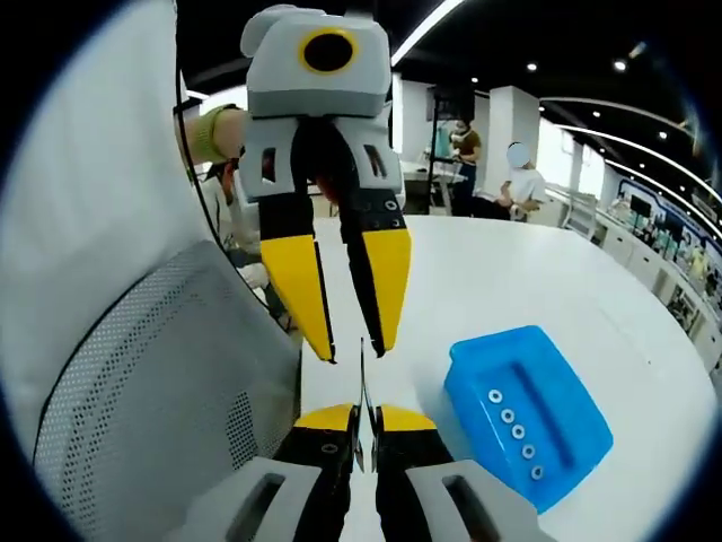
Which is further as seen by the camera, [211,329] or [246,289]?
[246,289]

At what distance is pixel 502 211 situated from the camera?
1789mm

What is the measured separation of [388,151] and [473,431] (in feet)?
0.696

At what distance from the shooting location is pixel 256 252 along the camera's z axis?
3.081 feet

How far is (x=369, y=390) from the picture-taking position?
0.220 m

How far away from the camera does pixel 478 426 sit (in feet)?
0.500

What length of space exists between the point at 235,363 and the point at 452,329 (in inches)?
9.99

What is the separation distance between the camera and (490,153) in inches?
129.85

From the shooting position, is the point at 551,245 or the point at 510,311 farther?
the point at 551,245

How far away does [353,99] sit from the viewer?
0.098 metres

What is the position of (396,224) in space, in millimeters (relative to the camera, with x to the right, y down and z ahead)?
(13, -26, 92)

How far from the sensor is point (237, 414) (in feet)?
0.527

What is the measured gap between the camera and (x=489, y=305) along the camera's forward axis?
1.089 ft

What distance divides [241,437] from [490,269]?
47.8 centimetres

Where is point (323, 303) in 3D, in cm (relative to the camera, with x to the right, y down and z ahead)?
(-1.4, 0.4, 8.1)

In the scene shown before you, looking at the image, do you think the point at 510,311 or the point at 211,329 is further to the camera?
the point at 510,311

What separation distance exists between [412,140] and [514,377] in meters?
4.672
